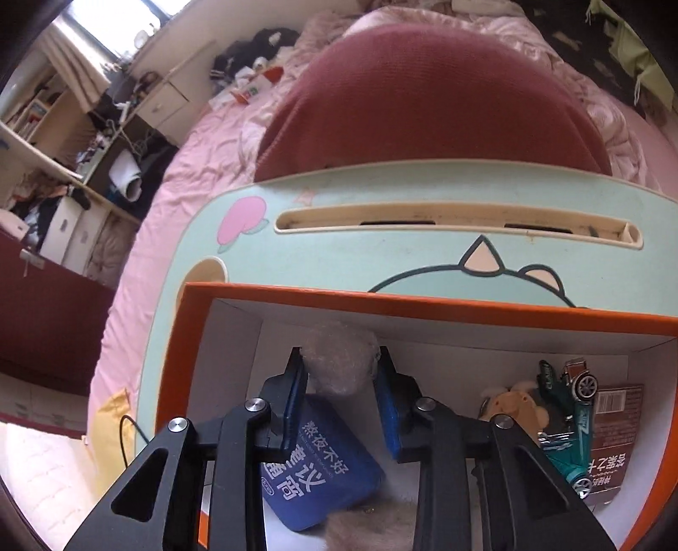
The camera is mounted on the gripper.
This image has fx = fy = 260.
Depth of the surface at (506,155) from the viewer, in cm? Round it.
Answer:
14 cm
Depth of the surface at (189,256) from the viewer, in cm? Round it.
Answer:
24 cm
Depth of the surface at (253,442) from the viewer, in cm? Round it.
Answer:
6 cm
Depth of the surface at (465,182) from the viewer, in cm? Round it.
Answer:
15 cm
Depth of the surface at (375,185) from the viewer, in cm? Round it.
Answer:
17 cm
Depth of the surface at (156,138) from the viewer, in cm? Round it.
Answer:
114 cm
